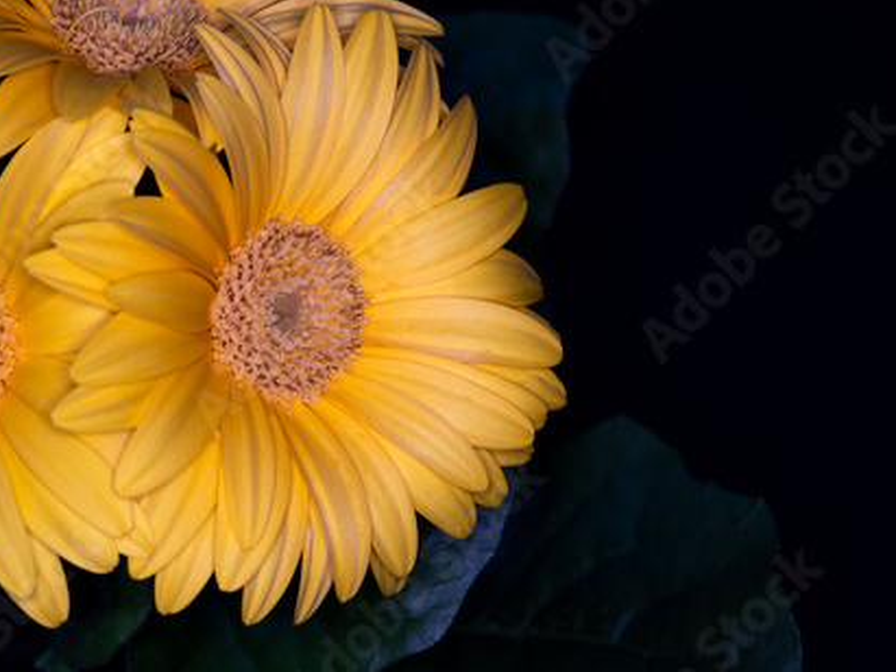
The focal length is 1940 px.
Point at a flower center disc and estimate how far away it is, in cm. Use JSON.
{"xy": [288, 313], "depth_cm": 30.6}
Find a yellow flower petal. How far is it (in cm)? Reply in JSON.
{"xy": [312, 108], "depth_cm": 28.4}
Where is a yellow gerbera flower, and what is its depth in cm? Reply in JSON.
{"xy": [310, 326], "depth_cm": 30.4}
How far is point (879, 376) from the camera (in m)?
0.421
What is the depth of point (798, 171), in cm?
40.7
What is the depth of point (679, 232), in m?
0.418
